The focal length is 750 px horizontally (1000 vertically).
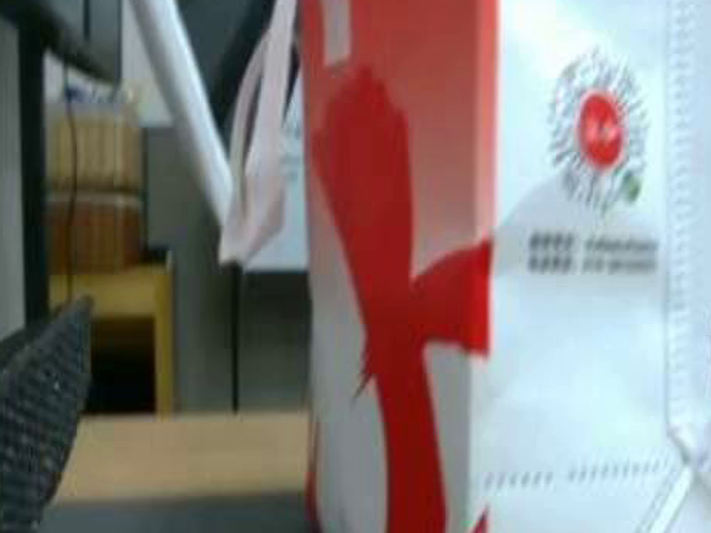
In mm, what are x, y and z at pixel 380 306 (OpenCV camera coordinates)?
(11, 13, 329)

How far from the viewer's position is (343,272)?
367 mm

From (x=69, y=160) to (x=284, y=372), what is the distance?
3.424 ft

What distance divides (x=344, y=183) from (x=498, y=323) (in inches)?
4.64

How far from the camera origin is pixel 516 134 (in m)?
0.264

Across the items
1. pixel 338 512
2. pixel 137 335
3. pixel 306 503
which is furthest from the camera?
pixel 137 335

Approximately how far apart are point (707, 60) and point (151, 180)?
8.686 feet

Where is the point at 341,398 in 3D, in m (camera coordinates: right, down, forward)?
(-0.007, 0.050, 0.375)

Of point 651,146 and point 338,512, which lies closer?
point 651,146

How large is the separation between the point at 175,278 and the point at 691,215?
266.6 centimetres

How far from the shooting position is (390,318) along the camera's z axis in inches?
12.57

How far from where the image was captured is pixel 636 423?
0.278 m

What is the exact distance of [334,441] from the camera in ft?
1.286

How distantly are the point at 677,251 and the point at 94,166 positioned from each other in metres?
2.254

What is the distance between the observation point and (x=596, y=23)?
27.2 cm

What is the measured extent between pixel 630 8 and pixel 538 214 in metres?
0.068

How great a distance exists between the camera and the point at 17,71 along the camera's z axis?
1334 millimetres

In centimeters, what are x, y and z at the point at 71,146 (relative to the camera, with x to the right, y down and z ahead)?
(-87.0, -27.5, 227.2)

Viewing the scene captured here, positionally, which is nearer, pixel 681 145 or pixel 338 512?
pixel 681 145

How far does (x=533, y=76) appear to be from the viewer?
0.869 ft

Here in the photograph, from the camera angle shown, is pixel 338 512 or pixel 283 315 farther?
pixel 283 315

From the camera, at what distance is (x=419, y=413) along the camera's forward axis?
0.297m

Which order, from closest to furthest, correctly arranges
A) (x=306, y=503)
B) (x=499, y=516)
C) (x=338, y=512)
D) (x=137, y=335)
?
(x=499, y=516)
(x=338, y=512)
(x=306, y=503)
(x=137, y=335)
